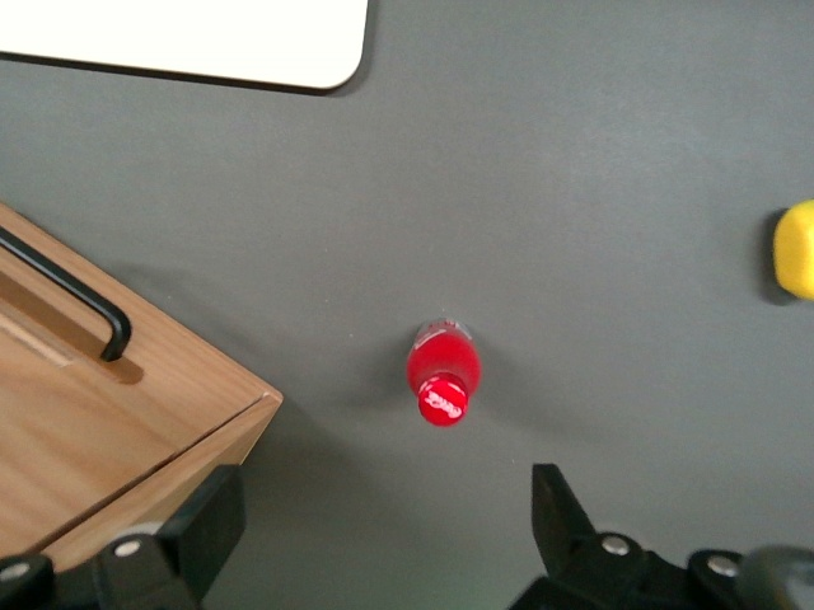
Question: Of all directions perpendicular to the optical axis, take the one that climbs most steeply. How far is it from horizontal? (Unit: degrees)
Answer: 6

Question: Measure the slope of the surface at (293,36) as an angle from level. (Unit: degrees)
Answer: 2

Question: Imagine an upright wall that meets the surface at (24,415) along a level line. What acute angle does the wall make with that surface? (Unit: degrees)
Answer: 0

